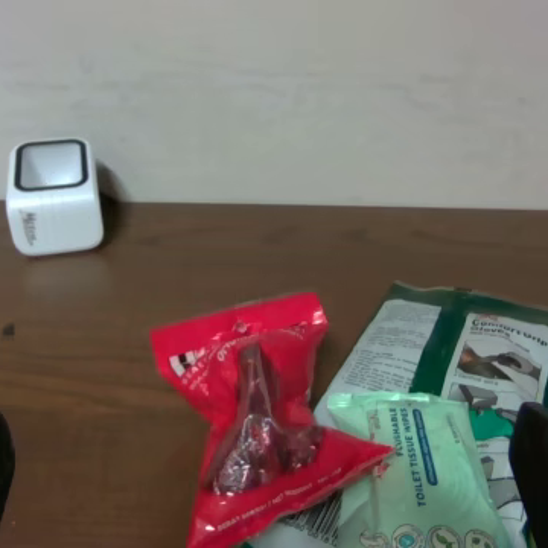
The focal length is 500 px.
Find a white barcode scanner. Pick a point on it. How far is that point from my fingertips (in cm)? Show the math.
Where the fingertips would meet: at (253, 453), depth ≈ 9.5 cm
White barcode scanner: at (54, 195), depth ≈ 47.2 cm
Ahead = object depth − fingertip depth = 47.2 − 9.5 = 37.7 cm
Right of the fingertips ≈ -19.2 cm
Down from the fingertips ≈ -10.8 cm
Straight-line distance = √(ahead² + right² + down²) = √(37.7² + (-19.2)² + (-10.8)²) = 43.7 cm
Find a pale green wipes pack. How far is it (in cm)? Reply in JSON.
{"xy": [419, 504], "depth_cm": 22.3}
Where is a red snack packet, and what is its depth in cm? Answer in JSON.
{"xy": [236, 356], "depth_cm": 27.1}
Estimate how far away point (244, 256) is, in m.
0.501
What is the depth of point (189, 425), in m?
0.314
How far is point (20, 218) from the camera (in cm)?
46.7
